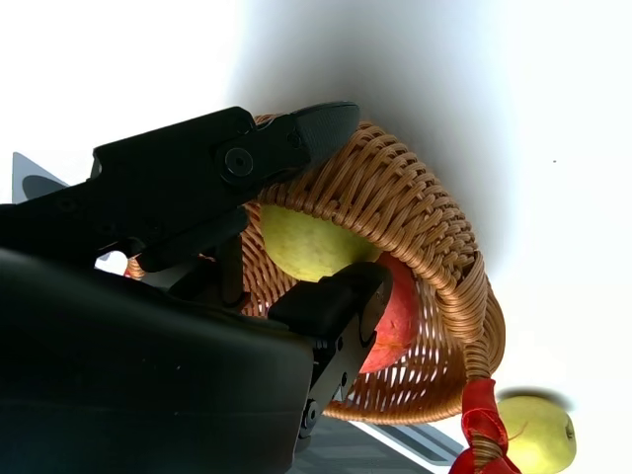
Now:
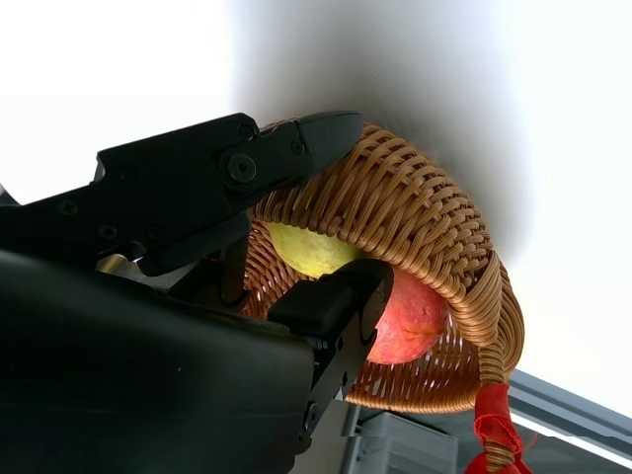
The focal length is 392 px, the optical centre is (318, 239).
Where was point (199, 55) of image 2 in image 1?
[156, 59]
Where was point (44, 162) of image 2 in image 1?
out of view
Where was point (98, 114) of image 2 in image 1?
[24, 66]
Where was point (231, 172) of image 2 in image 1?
on the gripper
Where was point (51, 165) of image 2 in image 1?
out of view
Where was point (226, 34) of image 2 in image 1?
[187, 52]
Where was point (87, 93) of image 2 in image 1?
[18, 43]
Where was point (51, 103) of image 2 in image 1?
out of view
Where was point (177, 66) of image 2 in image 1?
[130, 59]
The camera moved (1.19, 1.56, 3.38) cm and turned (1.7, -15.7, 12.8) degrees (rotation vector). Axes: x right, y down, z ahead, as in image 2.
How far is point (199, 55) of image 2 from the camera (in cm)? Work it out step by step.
In image 1: (156, 59)
Lens distortion: small
Without the rotation = (156, 59) rotated by (-1.7, 15.7, -12.8) degrees = (241, 112)
Disparity in y = 112 - 55 = 57 px
Pixels from centre = 112 - 239 = -127 px
Depth = (focal length * move down - pixels from centre * move ahead) / disparity = (392 * 1.56 - (-127) * 3.38) / 57 = (611.52 - (-429.26)) / 57 = 1040.78 / 57 = 18.3 cm
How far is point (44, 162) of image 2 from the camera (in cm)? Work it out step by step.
In image 1: out of view, so can't triangulate
Estimated depth ≈ 29.5 cm
